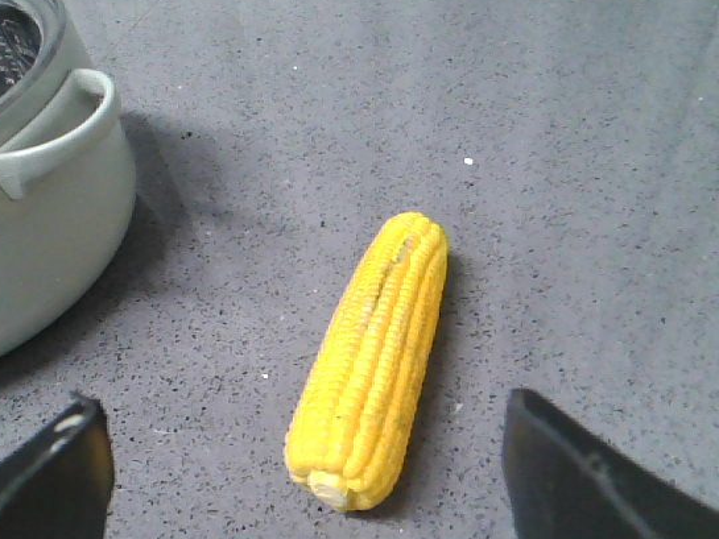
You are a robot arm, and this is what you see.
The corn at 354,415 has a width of 4.7 cm.
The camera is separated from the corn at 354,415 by 25.6 cm.
